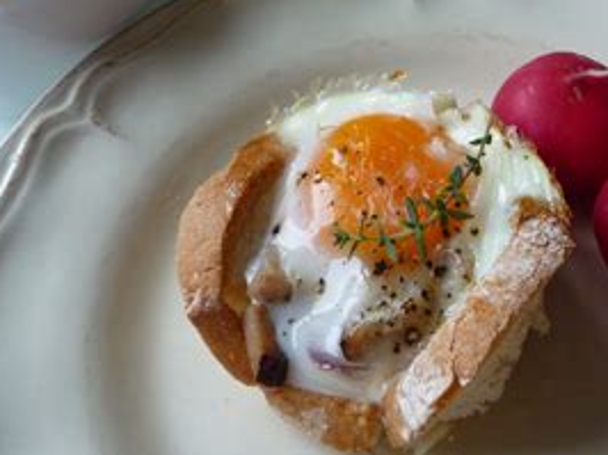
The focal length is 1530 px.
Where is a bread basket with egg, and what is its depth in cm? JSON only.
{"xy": [373, 261], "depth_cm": 33.3}
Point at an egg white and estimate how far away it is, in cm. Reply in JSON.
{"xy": [353, 275], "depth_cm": 33.3}
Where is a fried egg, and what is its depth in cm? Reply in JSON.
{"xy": [385, 227], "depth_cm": 33.4}
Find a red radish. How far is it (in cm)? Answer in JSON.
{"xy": [572, 117], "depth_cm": 35.8}
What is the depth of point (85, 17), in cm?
37.8
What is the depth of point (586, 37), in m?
0.390
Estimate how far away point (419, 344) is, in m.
0.330
